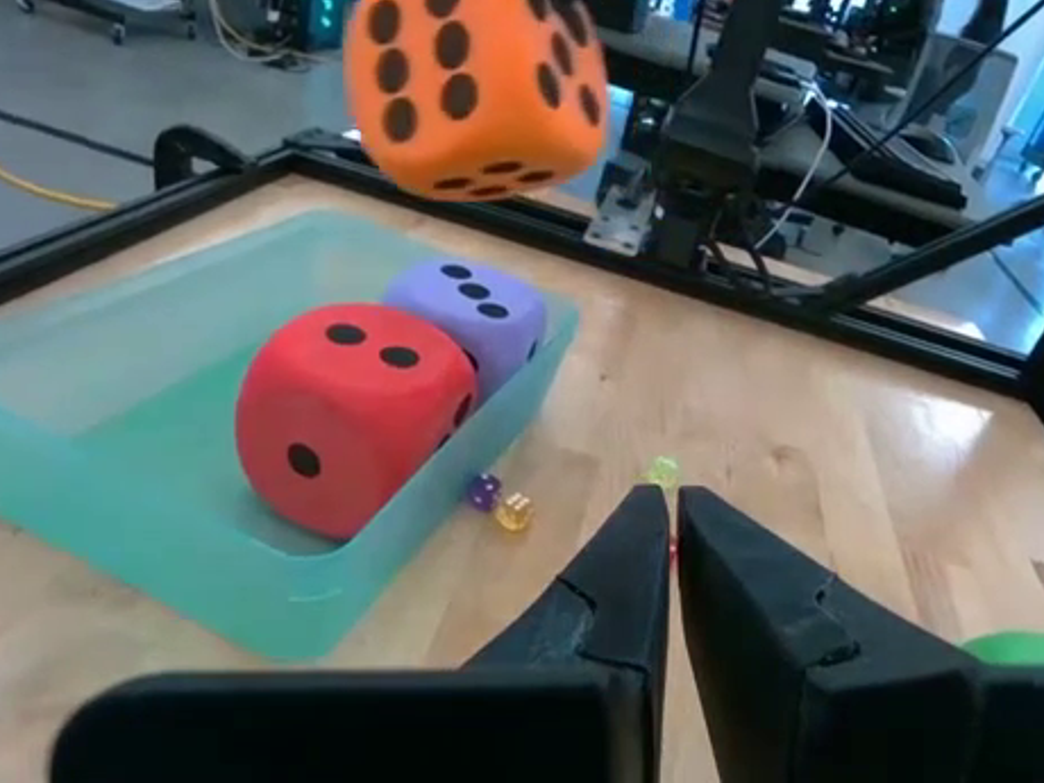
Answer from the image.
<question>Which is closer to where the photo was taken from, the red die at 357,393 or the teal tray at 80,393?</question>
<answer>the red die</answer>
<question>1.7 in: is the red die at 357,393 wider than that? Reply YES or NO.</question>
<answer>YES</answer>
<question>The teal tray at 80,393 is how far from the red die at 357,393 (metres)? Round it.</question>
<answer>0.17 m</answer>
